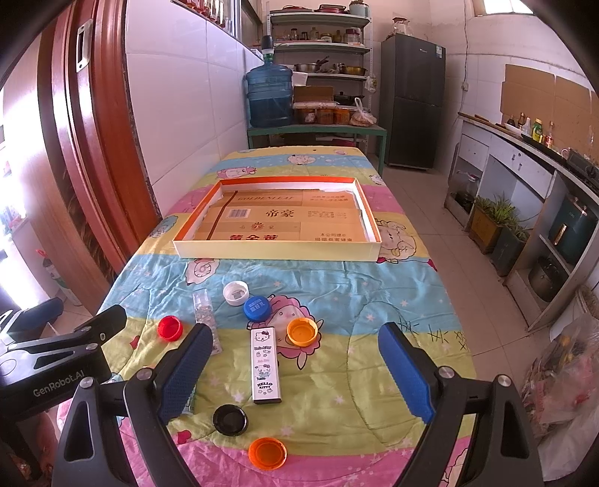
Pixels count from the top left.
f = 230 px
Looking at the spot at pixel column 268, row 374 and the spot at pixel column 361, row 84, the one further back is the spot at pixel column 361, row 84.
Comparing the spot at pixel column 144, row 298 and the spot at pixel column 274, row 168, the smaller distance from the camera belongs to the spot at pixel column 144, row 298.
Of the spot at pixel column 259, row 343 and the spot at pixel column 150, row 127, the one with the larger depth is the spot at pixel column 150, row 127.
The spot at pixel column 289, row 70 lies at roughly 95.7cm from the camera.
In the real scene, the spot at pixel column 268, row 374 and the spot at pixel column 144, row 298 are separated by 21.2cm, point to point.
